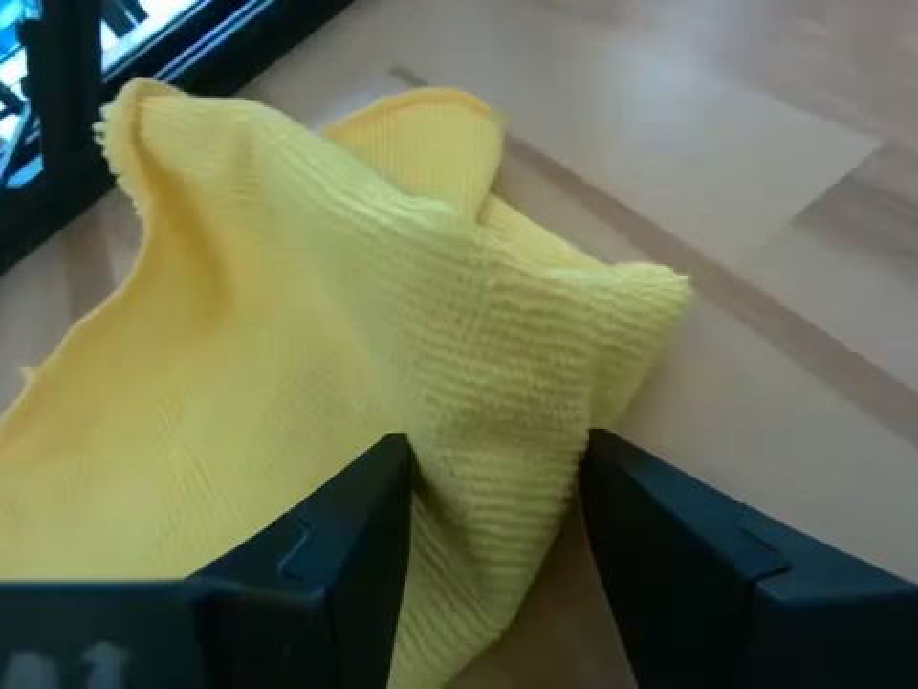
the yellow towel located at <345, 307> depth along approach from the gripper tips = 2 cm
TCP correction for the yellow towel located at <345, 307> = Left 3 cm, up 2 cm
